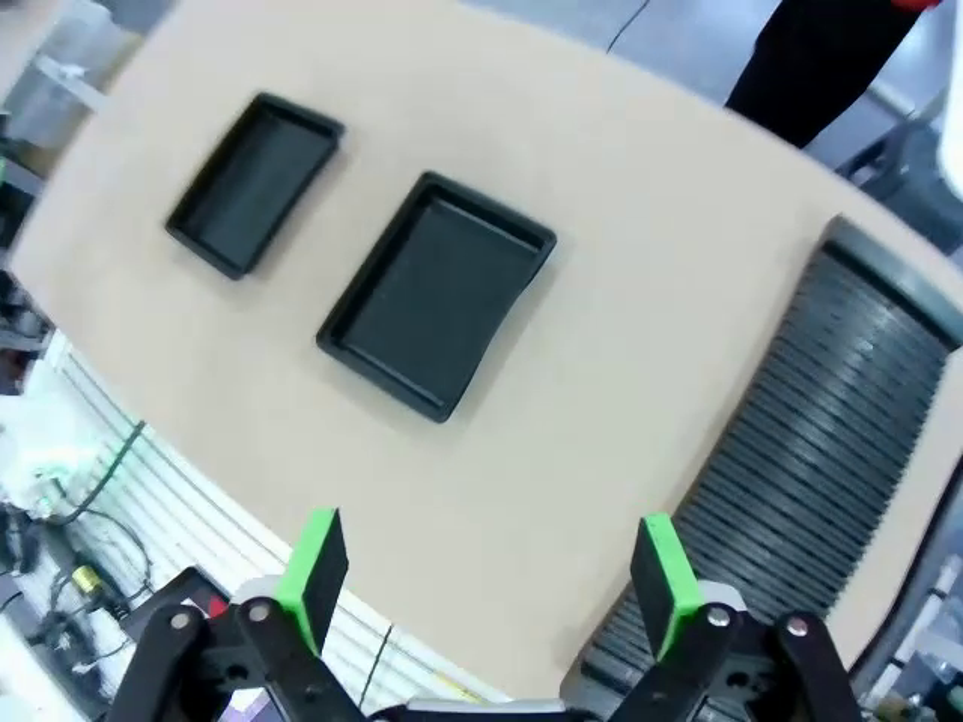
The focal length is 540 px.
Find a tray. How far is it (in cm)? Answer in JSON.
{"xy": [416, 319], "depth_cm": 48.0}
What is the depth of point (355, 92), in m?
0.52
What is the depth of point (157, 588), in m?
0.64
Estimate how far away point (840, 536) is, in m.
0.38
